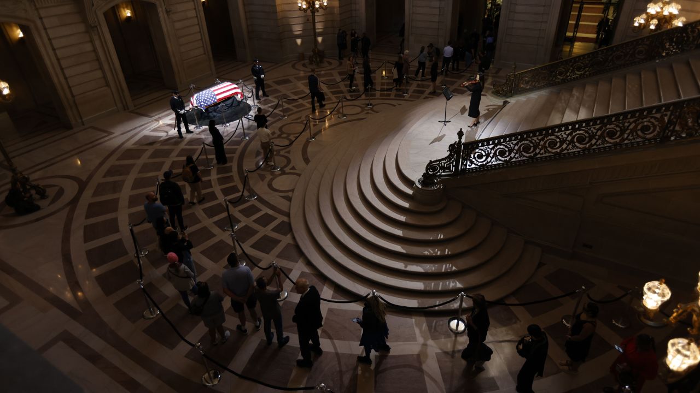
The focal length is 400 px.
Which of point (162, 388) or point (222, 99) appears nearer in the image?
point (162, 388)

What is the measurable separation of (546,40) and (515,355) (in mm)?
14233

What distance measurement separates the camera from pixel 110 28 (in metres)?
17.4

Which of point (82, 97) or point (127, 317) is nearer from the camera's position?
point (127, 317)

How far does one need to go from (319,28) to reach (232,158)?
11430mm

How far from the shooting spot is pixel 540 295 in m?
7.29

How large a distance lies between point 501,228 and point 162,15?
14.9 m

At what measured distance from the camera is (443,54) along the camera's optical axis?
16828mm

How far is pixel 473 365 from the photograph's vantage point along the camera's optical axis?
19.7 ft

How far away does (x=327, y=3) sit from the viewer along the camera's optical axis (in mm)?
19938

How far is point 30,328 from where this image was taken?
6695 mm

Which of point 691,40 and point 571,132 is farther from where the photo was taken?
point 691,40

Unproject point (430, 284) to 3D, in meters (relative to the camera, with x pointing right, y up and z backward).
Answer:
(1.46, -1.60, -7.21)

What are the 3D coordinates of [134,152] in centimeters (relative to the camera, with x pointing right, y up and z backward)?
(-658, 134, -1215)

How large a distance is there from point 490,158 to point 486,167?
0.30 m

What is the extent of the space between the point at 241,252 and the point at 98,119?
978 centimetres

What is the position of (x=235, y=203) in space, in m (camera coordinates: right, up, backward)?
(-2.81, -0.17, -9.77)

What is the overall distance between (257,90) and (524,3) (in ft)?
36.5

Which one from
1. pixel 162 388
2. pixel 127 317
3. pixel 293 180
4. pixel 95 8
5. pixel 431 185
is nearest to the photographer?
pixel 162 388

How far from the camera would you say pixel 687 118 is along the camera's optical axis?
20.8 feet

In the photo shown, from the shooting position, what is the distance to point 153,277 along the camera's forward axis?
25.3ft

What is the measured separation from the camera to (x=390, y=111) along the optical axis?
13.9m

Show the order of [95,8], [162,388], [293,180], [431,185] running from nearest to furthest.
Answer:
[162,388]
[431,185]
[293,180]
[95,8]
